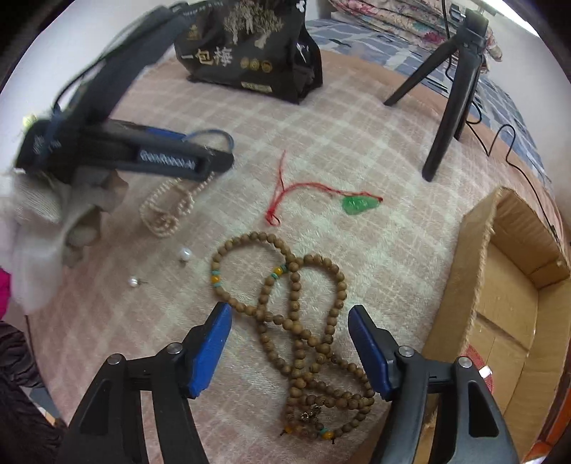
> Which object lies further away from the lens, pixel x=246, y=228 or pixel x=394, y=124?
pixel x=394, y=124
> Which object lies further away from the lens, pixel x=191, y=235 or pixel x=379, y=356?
pixel x=191, y=235
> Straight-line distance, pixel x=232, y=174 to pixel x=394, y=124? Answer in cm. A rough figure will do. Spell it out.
twenty centimetres
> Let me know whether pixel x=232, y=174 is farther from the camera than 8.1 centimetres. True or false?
true
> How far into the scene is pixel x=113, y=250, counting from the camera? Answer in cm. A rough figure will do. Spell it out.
sixteen centimetres
